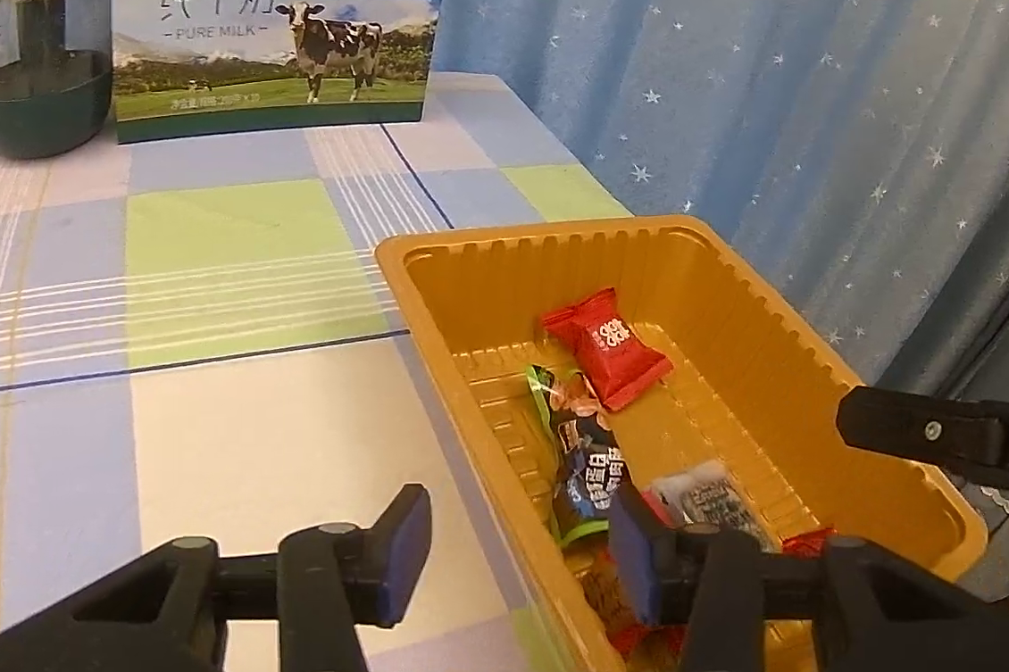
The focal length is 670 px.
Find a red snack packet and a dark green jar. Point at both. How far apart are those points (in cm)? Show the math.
Red snack packet: pixel (608, 353), depth ≈ 36.1 cm
Dark green jar: pixel (41, 59), depth ≈ 39.1 cm
Gap across the image ≈ 48.4 cm
Depth gap = 39.1 - 36.1 = 3.0 cm
Distance = sqrt(gap across the image^2 + depth gap^2) = sqrt(48.4^2 + 3.0^2) = 48.5 cm
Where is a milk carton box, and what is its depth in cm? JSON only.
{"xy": [282, 19], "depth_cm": 46.0}
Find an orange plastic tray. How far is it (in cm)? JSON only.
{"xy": [755, 300], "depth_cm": 37.2}
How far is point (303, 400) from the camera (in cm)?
32.1
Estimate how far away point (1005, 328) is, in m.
1.037
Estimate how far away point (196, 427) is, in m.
0.291
